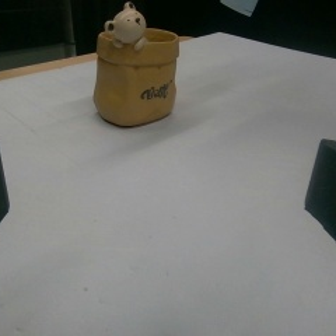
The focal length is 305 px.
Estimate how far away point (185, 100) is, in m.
0.360
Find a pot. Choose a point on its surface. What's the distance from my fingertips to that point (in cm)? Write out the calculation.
Where the fingertips would meet: pixel (155, 155), depth ~ 10.8 cm
Pot: pixel (136, 83), depth ~ 27.1 cm
Forward = object depth - fingertip depth = 27.1 - 10.8 = 16.3 cm
Right of the fingertips ~ -1.0 cm
Down from the fingertips ~ -7.2 cm
Straight-line distance = sqrt(forward**2 + right**2 + down**2) = sqrt(16.3**2 + (-1.0)**2 + (-7.2)**2) = 17.8 cm
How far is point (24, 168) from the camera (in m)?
0.237
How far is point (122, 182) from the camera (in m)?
0.225
